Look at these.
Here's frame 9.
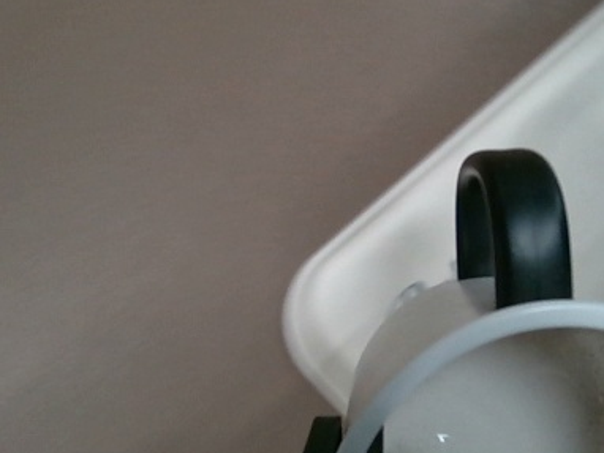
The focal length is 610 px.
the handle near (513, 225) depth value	11.5 cm
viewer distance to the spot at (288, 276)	25.2 cm
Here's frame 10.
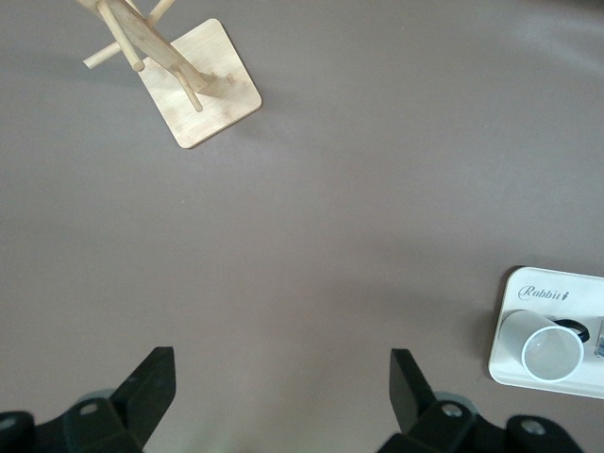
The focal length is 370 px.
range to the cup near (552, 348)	63.8 cm
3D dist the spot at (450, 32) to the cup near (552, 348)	56.8 cm
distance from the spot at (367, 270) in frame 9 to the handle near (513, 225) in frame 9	13.1 cm
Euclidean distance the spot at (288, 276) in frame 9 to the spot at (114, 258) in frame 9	7.1 cm
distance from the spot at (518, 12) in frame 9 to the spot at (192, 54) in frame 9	12.5 cm
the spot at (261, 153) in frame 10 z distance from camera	62.8 cm
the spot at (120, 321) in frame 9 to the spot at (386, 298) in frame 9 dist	11.1 cm
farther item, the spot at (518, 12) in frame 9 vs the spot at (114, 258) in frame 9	the spot at (114, 258) in frame 9
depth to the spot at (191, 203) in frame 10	64.2 cm
